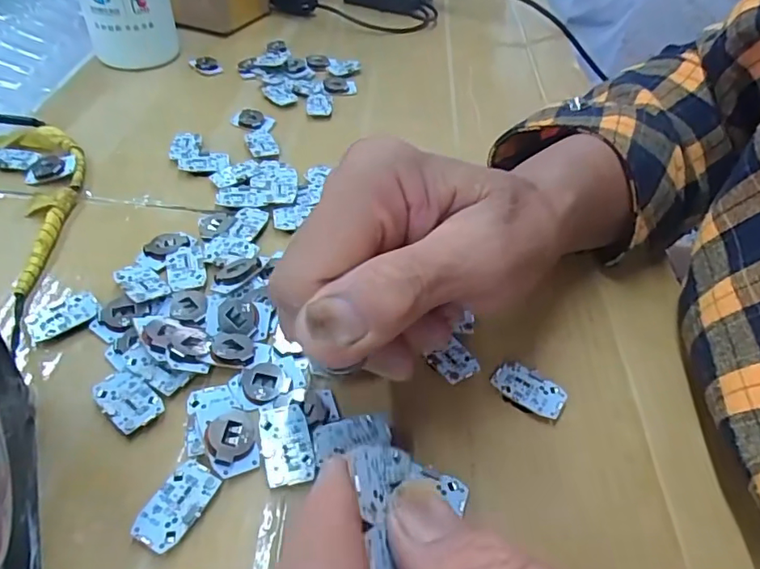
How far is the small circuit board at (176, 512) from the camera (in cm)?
18.6
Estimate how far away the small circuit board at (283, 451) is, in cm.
20.0
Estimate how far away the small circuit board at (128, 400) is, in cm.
21.3
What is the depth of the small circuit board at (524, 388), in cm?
22.8
